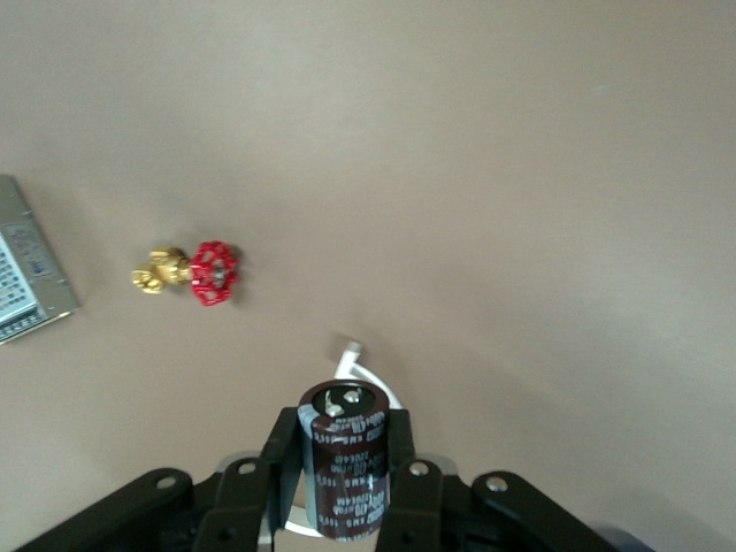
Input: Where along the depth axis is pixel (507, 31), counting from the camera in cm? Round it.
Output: Around 31 cm.
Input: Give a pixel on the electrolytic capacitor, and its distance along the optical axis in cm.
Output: (345, 464), 14 cm
